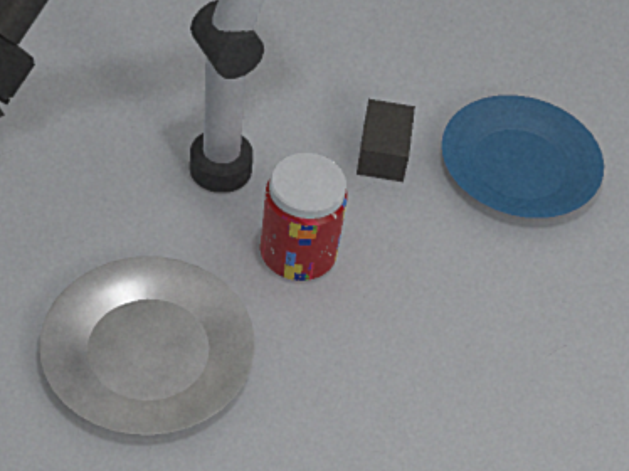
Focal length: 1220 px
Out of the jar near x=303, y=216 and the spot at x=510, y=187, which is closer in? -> the jar near x=303, y=216
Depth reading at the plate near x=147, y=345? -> about 3.9 ft
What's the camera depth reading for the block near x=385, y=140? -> about 4.3 ft
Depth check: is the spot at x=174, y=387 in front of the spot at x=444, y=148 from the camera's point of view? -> yes
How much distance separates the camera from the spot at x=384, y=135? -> about 4.4 ft
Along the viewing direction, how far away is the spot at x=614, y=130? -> about 4.7 ft
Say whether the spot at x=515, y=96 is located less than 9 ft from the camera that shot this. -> yes
